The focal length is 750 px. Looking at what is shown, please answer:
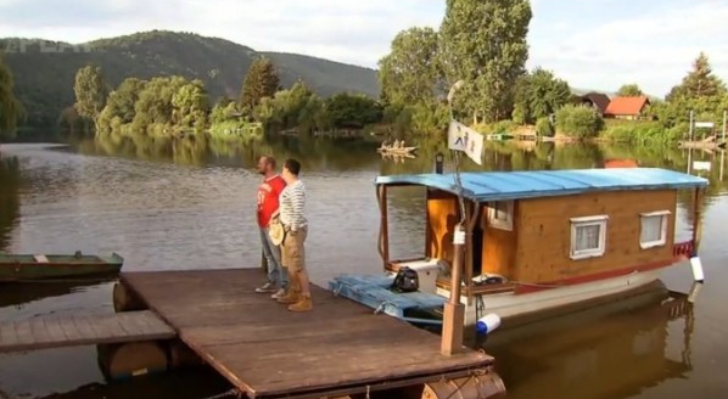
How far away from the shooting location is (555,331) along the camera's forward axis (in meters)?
13.8

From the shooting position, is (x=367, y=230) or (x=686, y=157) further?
(x=686, y=157)

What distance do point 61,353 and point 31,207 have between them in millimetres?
18886

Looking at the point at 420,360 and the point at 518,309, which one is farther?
the point at 518,309

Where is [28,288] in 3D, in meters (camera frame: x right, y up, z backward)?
(-7.20, -1.92, -16.08)

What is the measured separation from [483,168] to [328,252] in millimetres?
28266

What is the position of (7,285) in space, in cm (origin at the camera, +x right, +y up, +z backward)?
(-771, -186, -1622)

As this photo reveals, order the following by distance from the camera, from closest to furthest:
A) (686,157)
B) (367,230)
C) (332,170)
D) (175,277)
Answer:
(175,277), (367,230), (332,170), (686,157)

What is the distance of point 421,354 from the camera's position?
9.54 metres

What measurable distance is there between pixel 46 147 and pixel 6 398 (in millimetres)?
74620

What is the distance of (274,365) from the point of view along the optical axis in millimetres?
8847

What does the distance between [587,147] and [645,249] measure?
60.1 metres

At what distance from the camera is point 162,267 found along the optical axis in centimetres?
1902

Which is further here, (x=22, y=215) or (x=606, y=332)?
(x=22, y=215)

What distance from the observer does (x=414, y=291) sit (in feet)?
42.5

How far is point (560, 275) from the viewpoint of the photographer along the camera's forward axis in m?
14.3

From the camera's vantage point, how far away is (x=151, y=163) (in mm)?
53628

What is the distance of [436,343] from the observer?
10.00 meters

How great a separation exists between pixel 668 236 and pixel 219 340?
435 inches

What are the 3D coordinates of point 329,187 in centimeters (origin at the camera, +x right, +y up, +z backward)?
(-171, 57, -3700)

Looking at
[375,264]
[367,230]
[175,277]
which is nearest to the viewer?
[175,277]

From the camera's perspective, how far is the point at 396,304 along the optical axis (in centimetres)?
1151

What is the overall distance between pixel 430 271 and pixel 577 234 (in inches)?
117
